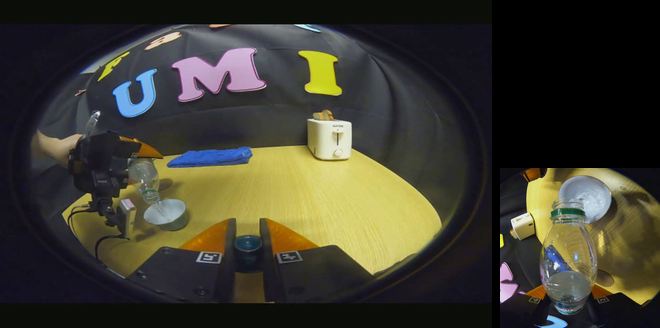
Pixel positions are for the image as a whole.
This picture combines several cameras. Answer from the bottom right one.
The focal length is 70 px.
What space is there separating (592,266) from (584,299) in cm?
5.5

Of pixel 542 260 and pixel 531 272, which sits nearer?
pixel 542 260

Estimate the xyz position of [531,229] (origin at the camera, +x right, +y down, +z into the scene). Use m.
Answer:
(-0.376, -0.168, 0.447)

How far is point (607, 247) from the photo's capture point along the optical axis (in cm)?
15.3

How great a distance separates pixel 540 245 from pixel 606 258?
0.509 meters

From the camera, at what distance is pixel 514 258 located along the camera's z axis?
333mm

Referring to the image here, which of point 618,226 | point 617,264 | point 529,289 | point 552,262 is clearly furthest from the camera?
point 529,289

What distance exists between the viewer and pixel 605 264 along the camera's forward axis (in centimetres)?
18.0

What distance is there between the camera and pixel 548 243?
68mm

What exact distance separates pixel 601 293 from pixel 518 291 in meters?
0.483

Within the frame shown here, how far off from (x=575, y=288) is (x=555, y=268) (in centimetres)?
3.6

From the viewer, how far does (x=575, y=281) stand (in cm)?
6.8

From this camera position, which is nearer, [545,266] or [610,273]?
[545,266]

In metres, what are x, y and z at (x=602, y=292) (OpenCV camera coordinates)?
(0.038, 0.074, 0.083)

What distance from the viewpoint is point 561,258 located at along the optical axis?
0.066m

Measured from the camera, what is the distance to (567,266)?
67mm

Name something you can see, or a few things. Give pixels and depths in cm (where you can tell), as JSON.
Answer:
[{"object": "water bottle", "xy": [568, 256]}, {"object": "coaster", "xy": [605, 278], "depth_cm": 20.7}]

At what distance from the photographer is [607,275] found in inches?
7.62
